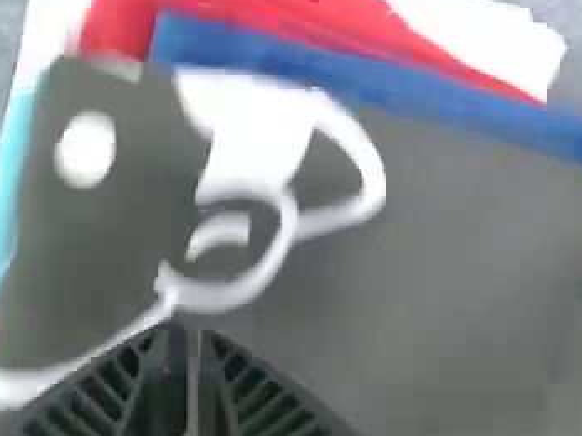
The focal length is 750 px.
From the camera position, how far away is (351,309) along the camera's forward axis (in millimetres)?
179

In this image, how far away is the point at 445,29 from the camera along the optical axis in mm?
218

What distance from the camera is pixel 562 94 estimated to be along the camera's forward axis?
0.228m

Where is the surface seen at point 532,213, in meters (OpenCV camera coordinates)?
(0.059, -0.001, 0.190)

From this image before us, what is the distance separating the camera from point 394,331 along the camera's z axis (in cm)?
18.2

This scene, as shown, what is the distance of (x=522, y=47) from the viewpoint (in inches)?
8.77

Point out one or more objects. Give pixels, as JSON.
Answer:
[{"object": "black shirt", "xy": [493, 292]}, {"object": "blue shirt", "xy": [443, 98]}]

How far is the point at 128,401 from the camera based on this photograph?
107 mm

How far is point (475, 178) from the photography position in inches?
7.37

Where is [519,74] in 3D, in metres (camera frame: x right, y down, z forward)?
(0.064, -0.041, 0.220)

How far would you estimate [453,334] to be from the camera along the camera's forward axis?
0.186 m
